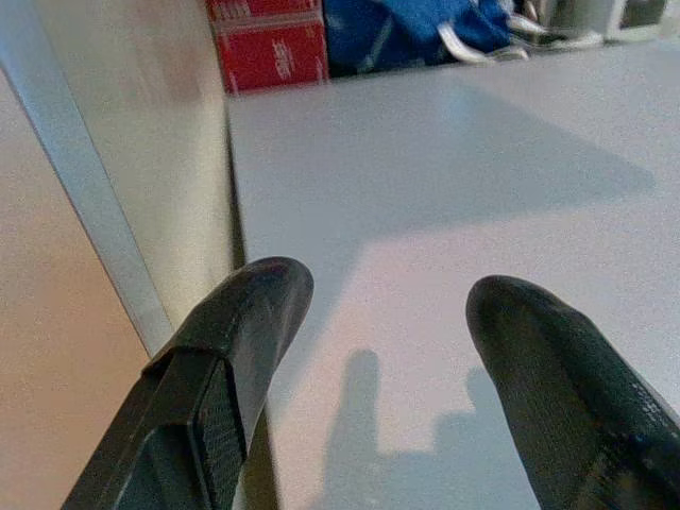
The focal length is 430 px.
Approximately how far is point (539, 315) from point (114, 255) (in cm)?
8.8

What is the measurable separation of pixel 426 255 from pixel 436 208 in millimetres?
63

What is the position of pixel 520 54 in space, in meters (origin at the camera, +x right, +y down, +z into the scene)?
(0.295, -0.338, 0.732)

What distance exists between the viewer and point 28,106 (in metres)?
0.073

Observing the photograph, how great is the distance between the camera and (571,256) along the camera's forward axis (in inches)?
10.82

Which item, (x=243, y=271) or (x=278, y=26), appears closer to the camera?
(x=243, y=271)

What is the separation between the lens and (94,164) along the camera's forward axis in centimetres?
9.3

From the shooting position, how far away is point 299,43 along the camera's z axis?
0.642 meters

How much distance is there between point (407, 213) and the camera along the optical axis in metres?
0.336

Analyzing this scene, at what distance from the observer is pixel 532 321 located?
0.257 feet

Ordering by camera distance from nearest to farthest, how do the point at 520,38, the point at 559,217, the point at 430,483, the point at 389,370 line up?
the point at 430,483
the point at 389,370
the point at 559,217
the point at 520,38

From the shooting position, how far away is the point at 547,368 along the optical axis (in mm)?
72

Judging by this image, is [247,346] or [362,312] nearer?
[247,346]

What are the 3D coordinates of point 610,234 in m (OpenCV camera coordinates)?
(0.178, -0.013, 0.291)

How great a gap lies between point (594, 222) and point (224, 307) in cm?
30.3

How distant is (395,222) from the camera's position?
0.325m

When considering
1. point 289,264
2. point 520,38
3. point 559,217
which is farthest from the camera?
point 520,38

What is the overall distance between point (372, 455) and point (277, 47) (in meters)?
0.611

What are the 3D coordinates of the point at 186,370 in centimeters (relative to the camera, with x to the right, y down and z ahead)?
(-2.4, 1.7, 6.4)

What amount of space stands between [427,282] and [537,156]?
21.3 centimetres

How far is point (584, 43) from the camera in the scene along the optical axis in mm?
816

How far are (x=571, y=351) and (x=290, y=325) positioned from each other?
0.190ft
